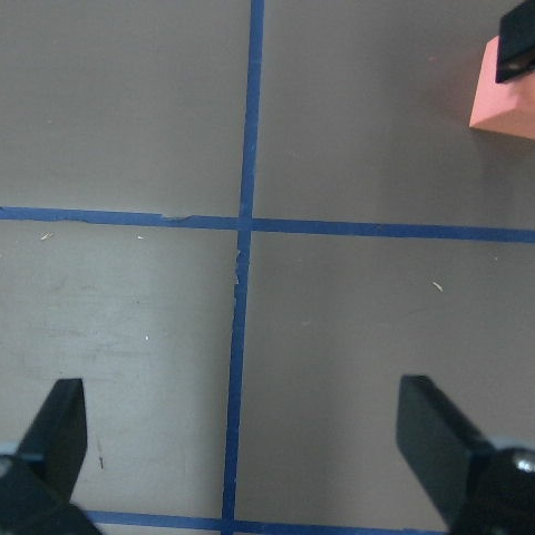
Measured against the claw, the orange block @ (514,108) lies right.
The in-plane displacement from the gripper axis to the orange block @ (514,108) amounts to 18 cm right and 10 cm up.
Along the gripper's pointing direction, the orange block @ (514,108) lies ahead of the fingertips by 20 cm.
